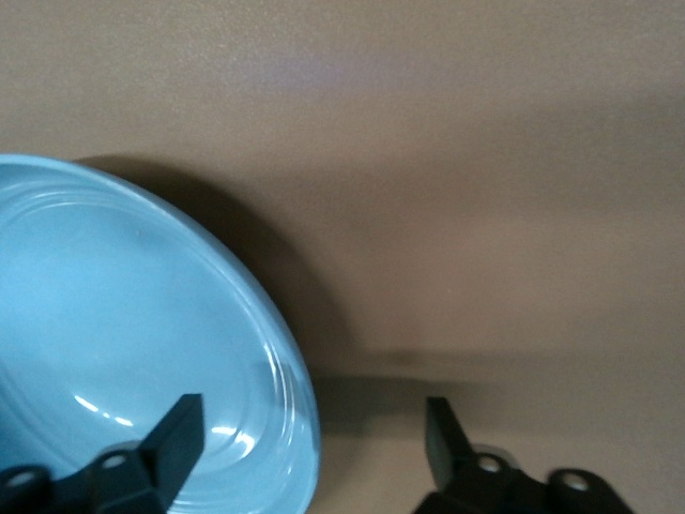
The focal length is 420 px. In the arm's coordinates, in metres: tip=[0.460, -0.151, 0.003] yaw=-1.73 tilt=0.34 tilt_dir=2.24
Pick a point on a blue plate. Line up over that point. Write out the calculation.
Blue plate: pixel (130, 311)
Where the gripper would land: (317, 409)
Error right in the image ≈ -0.085 m
Error up in the image ≈ 0.031 m
Image right, in the arm's axes = (cos(yaw), sin(yaw)) = (cos(-1.73), sin(-1.73)) = (-0.159, -0.987)
Image up, in the arm's axes = (-sin(yaw), cos(yaw)) = (0.987, -0.159)
Move = error right × image right + error up × image up = -0.085 × (-0.159, -0.987) + 0.031 × (0.987, -0.159) = (0.044, 0.079) m
Target = tip + move = (0.460, -0.151) + (0.044, 0.079) = (0.504, -0.072) m
Distance to move = √(0.044² + 0.079²) = 0.090 m
Lined up before moving (within 0.02 m)? 0.090 ≥ 0.02, so no
